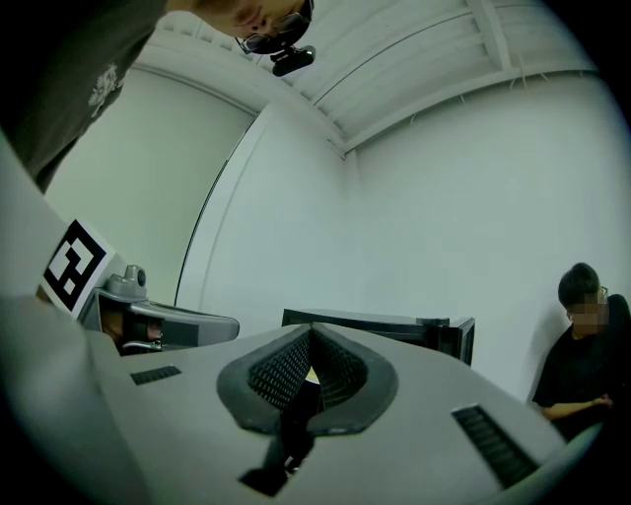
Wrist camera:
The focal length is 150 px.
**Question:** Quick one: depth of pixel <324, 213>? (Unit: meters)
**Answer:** Maybe 1.164 meters.

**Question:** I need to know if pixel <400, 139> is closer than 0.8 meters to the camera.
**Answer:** no

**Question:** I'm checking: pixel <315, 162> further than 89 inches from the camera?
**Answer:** no

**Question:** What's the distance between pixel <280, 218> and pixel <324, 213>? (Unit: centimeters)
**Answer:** Approximately 41.1 centimeters.

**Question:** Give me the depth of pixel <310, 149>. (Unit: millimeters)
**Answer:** Its depth is about 1199 millimeters.

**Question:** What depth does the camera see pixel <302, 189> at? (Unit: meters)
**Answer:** 1.051 meters, roughly.

